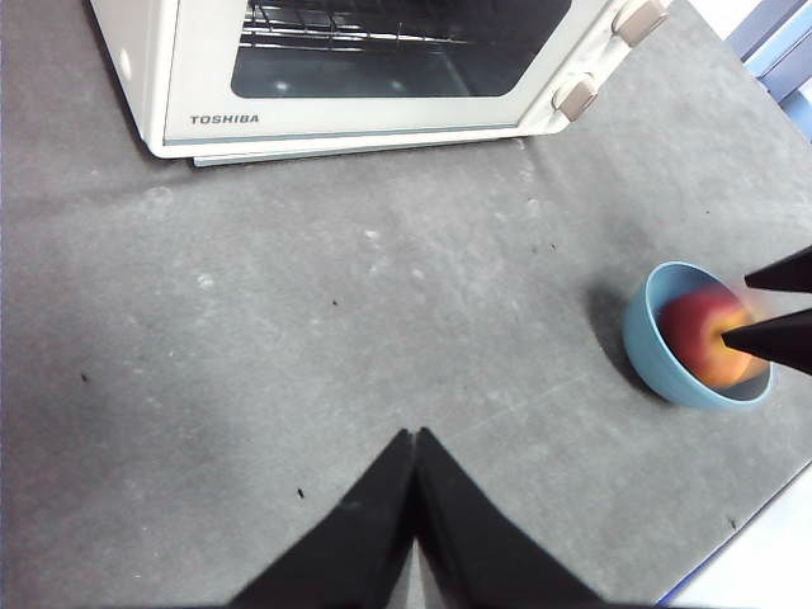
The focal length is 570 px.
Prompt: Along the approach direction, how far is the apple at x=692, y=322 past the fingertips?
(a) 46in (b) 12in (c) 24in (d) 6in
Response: b

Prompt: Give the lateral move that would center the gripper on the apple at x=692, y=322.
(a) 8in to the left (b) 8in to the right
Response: b

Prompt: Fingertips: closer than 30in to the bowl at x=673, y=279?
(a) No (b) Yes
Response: b

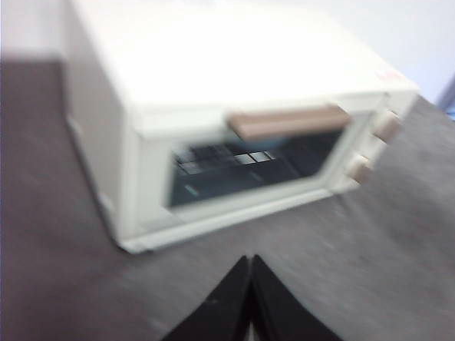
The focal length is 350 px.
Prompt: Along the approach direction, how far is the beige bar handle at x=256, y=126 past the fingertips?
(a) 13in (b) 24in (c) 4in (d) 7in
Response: d

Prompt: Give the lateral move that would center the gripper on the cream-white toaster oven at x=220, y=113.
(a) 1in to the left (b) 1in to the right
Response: a

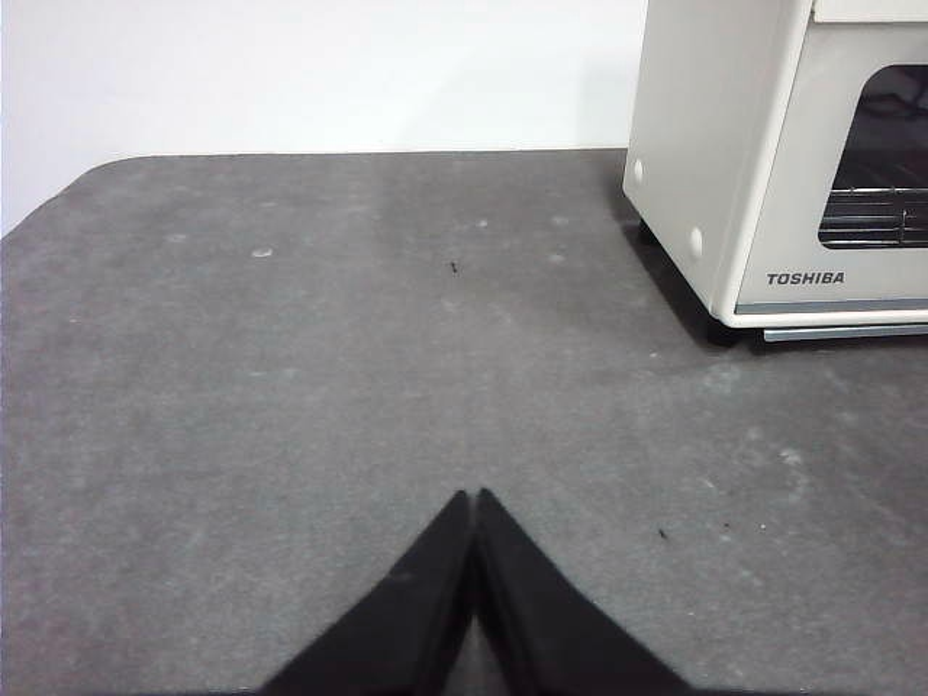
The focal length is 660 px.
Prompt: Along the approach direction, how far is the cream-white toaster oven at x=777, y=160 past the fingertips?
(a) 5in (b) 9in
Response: b

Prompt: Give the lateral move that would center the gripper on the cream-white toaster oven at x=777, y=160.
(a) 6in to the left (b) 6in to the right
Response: b

